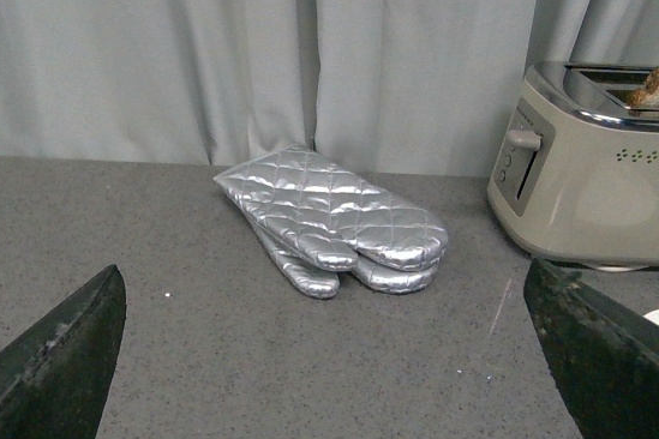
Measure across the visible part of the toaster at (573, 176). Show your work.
Physical size ≈ 22.4 cm
Edges: (573, 65), (573, 260)
Size in pixels = 260 − 65 = 195 px
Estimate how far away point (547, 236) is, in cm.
52.2
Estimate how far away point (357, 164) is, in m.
0.703
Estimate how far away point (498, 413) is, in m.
0.388
